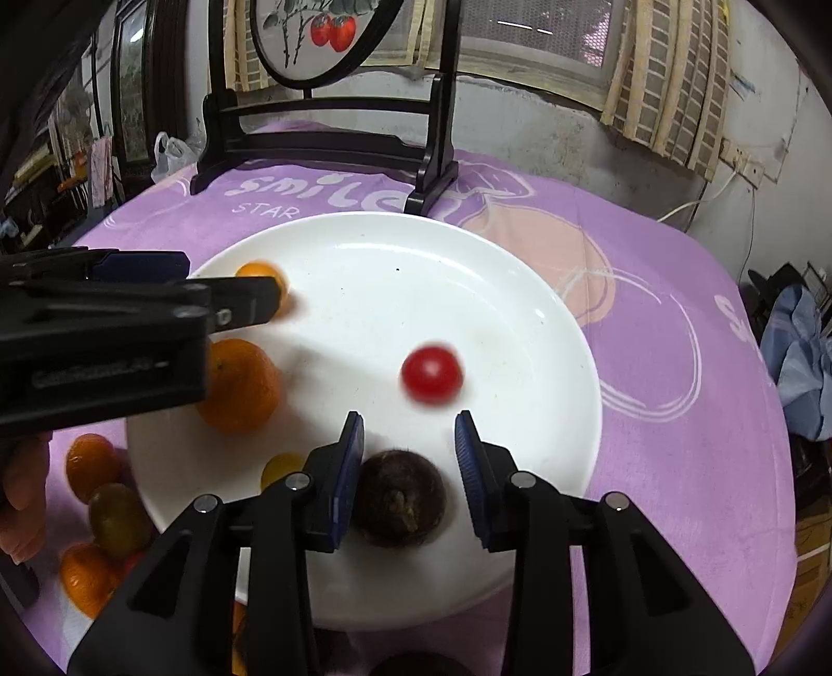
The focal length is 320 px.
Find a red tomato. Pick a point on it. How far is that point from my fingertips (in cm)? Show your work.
Where the fingertips would meet: pixel (414, 428), depth ≈ 12.9 cm
Red tomato: pixel (431, 375), depth ≈ 14.5 cm
Ahead = object depth - fingertip depth = 14.5 - 12.9 = 1.6 cm
Right of the fingertips ≈ 0.8 cm
Down from the fingertips ≈ -2.1 cm
Straight-line distance = √(ahead² + right² + down²) = √(1.6² + 0.8² + (-2.1)²) = 2.8 cm
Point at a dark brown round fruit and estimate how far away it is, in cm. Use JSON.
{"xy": [400, 499], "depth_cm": 10.9}
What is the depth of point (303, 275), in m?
0.221
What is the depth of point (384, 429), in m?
0.153
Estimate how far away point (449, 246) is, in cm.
22.7
